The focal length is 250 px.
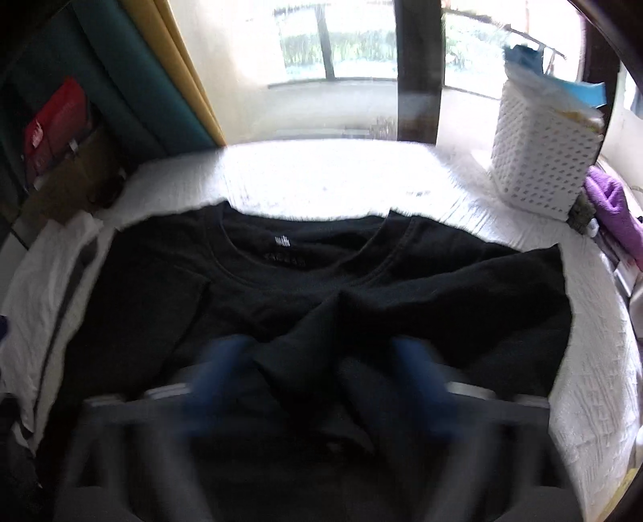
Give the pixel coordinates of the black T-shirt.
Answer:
(306, 305)

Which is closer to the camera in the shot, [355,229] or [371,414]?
[371,414]

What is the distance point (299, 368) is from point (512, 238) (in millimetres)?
204

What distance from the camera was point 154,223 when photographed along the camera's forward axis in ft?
0.76

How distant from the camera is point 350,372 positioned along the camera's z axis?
0.12 meters

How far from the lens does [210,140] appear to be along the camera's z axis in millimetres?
329

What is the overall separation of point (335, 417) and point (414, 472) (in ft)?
0.17

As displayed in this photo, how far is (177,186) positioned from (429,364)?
1.170 ft

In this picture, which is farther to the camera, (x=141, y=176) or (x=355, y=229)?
(x=141, y=176)

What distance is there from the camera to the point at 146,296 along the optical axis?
0.592 ft

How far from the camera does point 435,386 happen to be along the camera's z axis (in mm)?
71

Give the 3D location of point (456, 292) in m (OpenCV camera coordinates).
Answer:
(0.072, 0.009, 0.116)

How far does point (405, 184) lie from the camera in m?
0.22

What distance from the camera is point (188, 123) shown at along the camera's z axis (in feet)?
0.94

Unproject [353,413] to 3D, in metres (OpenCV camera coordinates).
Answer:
(0.017, 0.071, 0.112)

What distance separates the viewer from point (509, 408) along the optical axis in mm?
49

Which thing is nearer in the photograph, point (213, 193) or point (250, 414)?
point (250, 414)

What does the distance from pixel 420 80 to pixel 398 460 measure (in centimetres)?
41.4
